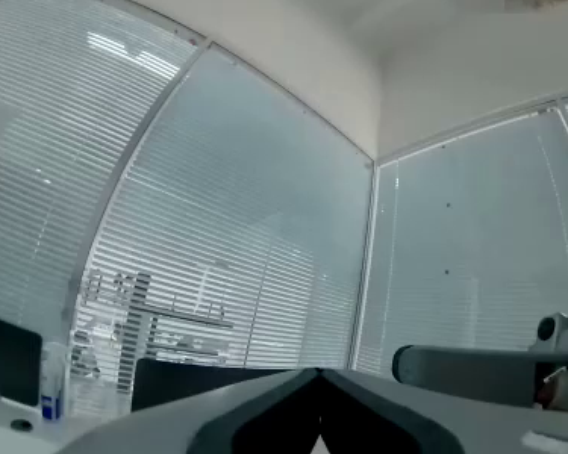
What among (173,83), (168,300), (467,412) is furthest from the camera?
(173,83)

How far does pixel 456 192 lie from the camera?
0.93 meters

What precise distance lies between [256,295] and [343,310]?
0.50m

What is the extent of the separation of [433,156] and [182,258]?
1333 millimetres

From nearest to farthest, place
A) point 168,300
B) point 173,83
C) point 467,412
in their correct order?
point 467,412, point 168,300, point 173,83

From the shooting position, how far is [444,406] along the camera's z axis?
0.05 m

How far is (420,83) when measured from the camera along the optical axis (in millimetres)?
1394

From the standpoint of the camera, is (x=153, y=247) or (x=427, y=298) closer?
(x=153, y=247)

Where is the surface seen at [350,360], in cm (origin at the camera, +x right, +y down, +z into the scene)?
(34.5, 72.0, 105.8)

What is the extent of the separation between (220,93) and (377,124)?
3.847ft

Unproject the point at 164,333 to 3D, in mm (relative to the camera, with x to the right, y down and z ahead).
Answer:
(-407, 339, 679)

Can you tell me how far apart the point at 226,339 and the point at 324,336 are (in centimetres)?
49.2

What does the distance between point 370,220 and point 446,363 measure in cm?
133.4

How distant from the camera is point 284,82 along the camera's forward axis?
114.9 cm

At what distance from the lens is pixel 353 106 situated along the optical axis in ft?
4.78

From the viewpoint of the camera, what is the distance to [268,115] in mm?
1068

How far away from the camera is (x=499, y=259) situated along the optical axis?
0.66 metres

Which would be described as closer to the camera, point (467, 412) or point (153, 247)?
point (467, 412)

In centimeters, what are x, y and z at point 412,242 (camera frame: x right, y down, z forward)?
(65.3, 6.9, 104.7)

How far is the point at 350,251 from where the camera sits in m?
1.21

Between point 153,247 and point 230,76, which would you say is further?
point 230,76

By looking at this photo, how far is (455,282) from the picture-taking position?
79.0cm

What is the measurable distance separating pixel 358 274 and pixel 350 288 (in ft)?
0.33
